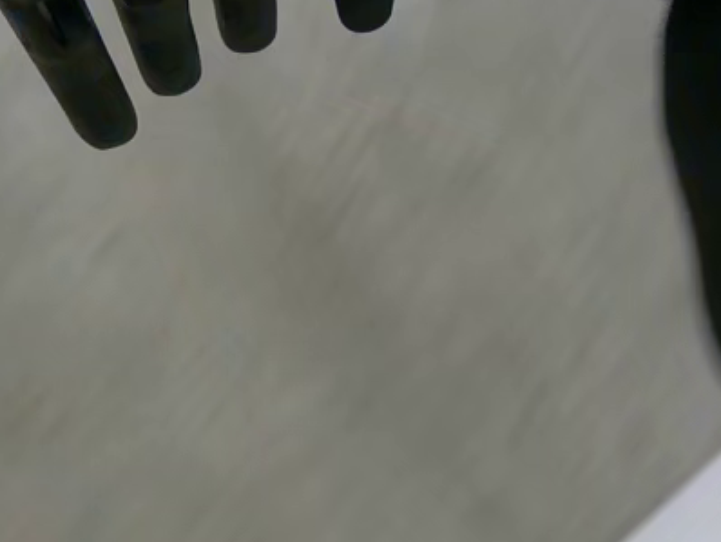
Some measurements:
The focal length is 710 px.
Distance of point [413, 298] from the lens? 663 mm, roughly.
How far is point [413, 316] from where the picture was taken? 660 mm.
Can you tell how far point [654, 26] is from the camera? Depth: 806 mm.
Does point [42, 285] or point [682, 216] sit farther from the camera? Point [682, 216] is the more distant one.
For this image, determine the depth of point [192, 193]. Roughly 625 mm.
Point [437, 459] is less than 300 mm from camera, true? Nope
